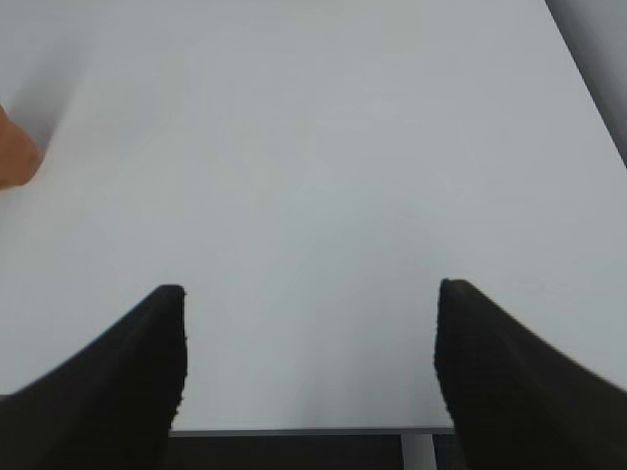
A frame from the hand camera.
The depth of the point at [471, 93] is 50.9 cm.
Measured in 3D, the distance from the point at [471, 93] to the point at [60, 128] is 42.0 cm.
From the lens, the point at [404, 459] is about 35.5 cm away.
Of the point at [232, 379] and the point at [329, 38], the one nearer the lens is the point at [232, 379].
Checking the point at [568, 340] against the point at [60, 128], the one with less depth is the point at [568, 340].
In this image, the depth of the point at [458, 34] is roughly 56.5 cm.
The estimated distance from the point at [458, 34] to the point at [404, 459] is 44.8 cm.
